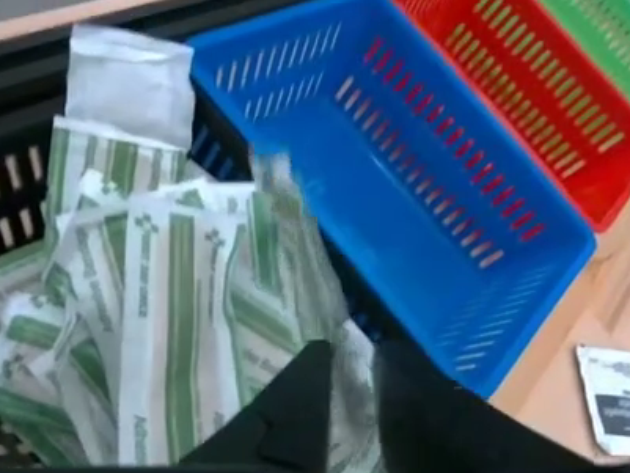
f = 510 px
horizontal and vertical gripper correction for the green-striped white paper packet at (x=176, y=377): left 42 mm, down 9 mm
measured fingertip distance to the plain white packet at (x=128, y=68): 109 mm
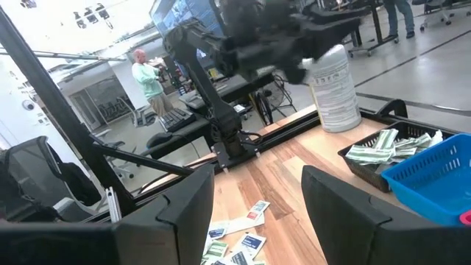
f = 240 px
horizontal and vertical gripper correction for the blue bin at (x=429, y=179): right 303 mm, down 151 mm
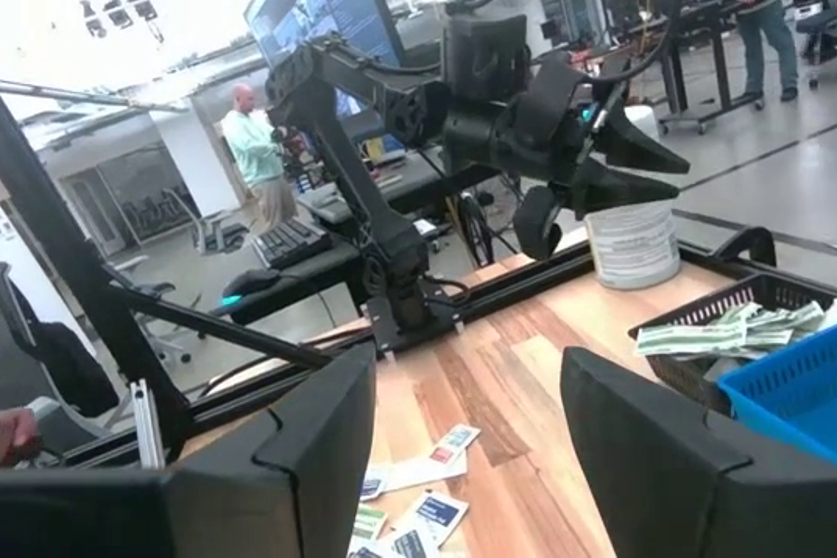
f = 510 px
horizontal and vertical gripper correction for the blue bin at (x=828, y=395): right 305 mm, down 166 mm
